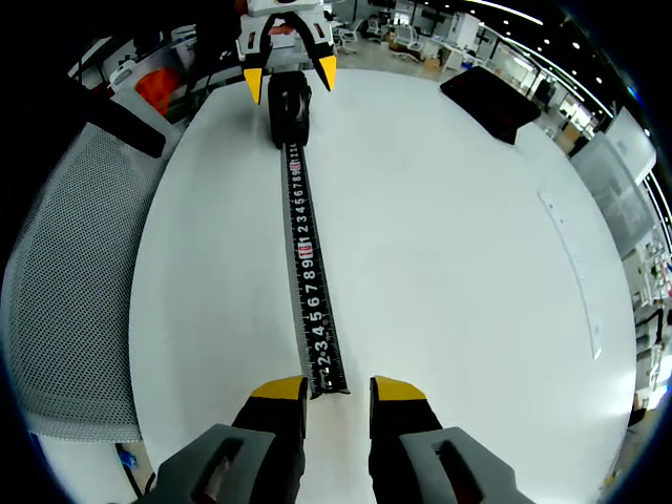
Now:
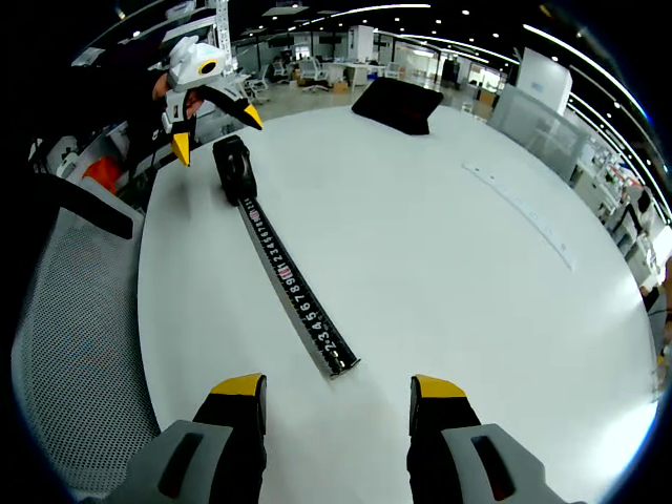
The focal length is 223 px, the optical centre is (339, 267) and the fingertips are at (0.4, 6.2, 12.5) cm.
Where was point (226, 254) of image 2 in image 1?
[249, 202]
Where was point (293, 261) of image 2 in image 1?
[318, 240]
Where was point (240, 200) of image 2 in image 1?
[286, 144]
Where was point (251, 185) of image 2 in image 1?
[303, 129]
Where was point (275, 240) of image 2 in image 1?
[307, 205]
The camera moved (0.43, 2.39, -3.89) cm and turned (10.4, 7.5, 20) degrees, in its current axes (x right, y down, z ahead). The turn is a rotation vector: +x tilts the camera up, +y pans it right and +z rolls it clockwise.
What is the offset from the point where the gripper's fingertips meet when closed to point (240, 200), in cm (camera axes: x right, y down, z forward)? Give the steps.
Same point in image 1: (286, 144)
Lens distortion: too large to triangulate
Estimated depth: about 27.2 cm
Right of the camera: about -13.3 cm
Down from the camera: about -9.1 cm
Offset = (right, down, depth) - fingertips = (-13.3, -9.1, 27.2) - (0.4, 6.2, 12.5) = (-13.7, -15.3, 14.7) cm
Is that point where the fingertips would close? no
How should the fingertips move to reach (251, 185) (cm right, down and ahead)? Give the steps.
Same point in image 1: (303, 129)
Lens distortion: too large to triangulate
Estimated depth: about 27.1 cm
Right of the camera: about -11.9 cm
Down from the camera: about -11.1 cm
Offset = (right, down, depth) - fingertips = (-11.9, -11.1, 27.1) - (0.4, 6.2, 12.5) = (-12.3, -17.3, 14.6) cm
Is that point where the fingertips would close? no
